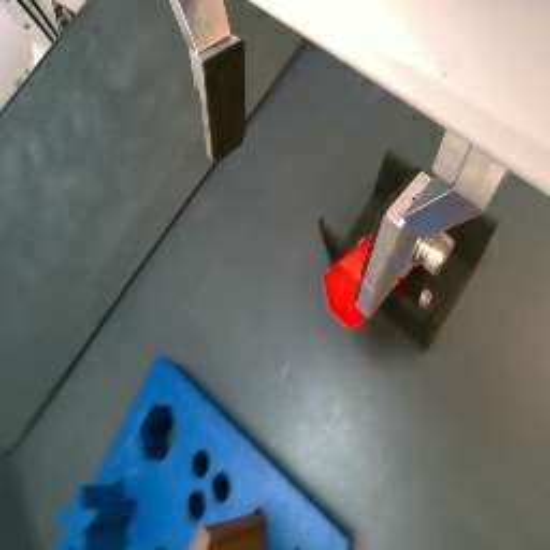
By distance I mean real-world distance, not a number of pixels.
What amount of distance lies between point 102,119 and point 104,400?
270 mm

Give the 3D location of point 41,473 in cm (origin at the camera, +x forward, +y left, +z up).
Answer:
(42.5, 28.9, -18.8)

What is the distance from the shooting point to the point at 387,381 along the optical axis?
0.328m

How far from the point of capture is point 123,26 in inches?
16.54

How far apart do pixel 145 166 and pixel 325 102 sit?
9.91 inches

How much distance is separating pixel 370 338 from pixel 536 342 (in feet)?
0.467

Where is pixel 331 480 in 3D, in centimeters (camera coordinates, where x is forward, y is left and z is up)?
(31.8, -6.0, -14.5)

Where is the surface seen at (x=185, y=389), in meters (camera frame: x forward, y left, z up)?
(0.339, 0.083, -0.085)

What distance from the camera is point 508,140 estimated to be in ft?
0.202

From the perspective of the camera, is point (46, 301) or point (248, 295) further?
point (46, 301)

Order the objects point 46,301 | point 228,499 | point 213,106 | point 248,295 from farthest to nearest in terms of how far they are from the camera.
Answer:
point 46,301
point 248,295
point 228,499
point 213,106

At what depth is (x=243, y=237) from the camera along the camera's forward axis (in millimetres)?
432

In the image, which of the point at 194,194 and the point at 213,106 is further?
the point at 194,194

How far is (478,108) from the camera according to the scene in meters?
0.063

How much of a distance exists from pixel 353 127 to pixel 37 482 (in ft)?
1.722

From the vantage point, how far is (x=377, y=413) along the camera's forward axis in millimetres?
323

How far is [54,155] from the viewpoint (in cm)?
41.7

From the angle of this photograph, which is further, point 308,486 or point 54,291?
point 54,291

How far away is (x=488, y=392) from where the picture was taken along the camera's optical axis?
0.978 feet

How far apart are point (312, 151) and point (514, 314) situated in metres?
0.260

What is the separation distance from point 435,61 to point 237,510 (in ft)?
0.967

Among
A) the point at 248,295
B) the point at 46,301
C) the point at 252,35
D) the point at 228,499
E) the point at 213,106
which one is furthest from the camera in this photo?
the point at 252,35

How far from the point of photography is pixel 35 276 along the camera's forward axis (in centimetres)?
42.7
